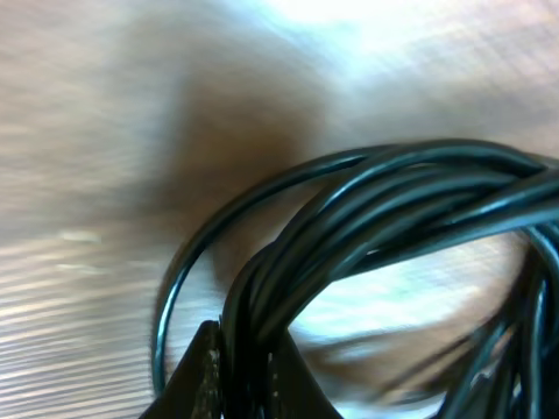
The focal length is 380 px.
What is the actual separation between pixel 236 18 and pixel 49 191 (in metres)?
0.070

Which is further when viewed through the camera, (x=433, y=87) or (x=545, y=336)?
(x=545, y=336)

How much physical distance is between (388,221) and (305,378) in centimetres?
4.9

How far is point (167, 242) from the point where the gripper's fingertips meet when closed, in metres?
0.038

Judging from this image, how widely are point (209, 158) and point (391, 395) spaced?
10.2 cm

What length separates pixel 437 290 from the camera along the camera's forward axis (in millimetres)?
120

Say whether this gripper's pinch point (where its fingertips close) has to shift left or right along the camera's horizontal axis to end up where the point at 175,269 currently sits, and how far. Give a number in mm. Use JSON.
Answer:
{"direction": "left", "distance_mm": 23}

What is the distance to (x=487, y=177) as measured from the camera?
101 millimetres

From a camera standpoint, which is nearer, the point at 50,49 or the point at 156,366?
the point at 50,49

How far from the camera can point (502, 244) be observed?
116 mm

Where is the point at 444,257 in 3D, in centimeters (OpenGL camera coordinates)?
(4.9, -1.4, -11.7)

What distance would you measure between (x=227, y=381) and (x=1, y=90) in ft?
0.309

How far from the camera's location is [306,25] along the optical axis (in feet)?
0.309

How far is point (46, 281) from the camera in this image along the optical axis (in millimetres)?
111

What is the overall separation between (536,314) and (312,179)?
80 millimetres

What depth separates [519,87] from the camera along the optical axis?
0.103 metres

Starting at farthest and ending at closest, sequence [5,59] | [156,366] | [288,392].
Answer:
[156,366] > [5,59] > [288,392]

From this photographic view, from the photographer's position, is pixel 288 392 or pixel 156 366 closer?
pixel 288 392

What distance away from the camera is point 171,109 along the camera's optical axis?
98 millimetres

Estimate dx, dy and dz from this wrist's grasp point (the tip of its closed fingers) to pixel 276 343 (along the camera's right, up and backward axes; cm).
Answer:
(0.7, 0.5, 1.4)

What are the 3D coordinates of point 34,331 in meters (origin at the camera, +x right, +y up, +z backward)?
(-0.079, -0.039, -0.116)

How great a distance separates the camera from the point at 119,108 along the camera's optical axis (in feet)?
0.317

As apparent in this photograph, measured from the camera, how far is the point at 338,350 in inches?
4.94

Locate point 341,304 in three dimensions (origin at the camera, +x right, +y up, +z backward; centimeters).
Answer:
(1.9, -3.0, -12.0)

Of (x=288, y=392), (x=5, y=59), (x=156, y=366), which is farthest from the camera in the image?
(x=156, y=366)

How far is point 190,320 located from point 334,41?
9.1cm

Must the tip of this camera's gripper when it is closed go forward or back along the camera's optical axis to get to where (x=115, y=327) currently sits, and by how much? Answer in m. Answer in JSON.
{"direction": "forward", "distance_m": 0.023}
